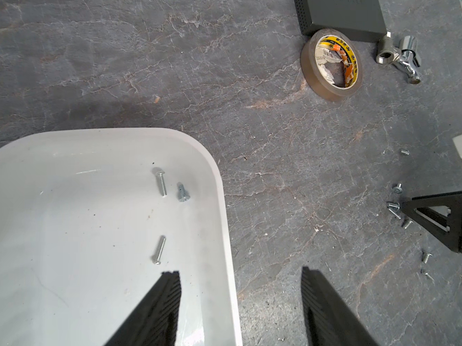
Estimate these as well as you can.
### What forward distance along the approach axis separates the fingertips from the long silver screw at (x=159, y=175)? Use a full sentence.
Only counting the approach direction, the long silver screw at (x=159, y=175) is forward of the fingertip plane by 5.4 inches.

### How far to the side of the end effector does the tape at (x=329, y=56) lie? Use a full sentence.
In the left-right direction, the tape at (x=329, y=56) is displaced from the claw by 5.4 inches right.

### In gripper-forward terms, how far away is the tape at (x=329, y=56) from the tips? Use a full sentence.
Along the gripper's pointing direction, the tape at (x=329, y=56) lies ahead of the fingertips by 12.1 inches.

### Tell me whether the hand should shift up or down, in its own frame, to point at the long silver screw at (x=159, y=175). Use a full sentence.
For pointing at the long silver screw at (x=159, y=175), the required vertical shift in the tool frame is down.

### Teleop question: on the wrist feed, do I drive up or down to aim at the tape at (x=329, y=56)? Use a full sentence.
As shown by the wrist cam, the gripper reaches the tape at (x=329, y=56) in aim by moving up.

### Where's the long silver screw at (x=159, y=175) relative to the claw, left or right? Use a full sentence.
In this image, the long silver screw at (x=159, y=175) sits on the gripper's left.

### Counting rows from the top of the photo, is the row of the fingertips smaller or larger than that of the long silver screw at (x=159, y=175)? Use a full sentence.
The row number is larger for the fingertips.

